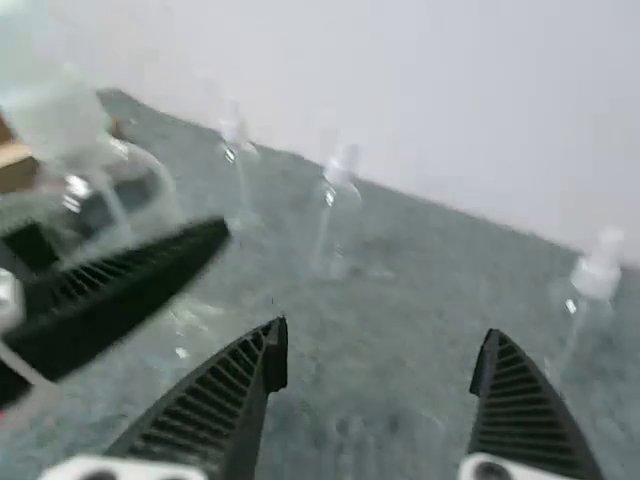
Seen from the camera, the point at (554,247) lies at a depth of 0.42 meters.
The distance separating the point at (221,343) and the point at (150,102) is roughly 0.44 meters.
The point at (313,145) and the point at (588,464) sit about 0.49 meters from each other.
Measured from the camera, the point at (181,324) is 0.35 meters away.
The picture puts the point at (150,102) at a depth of 0.64 meters.
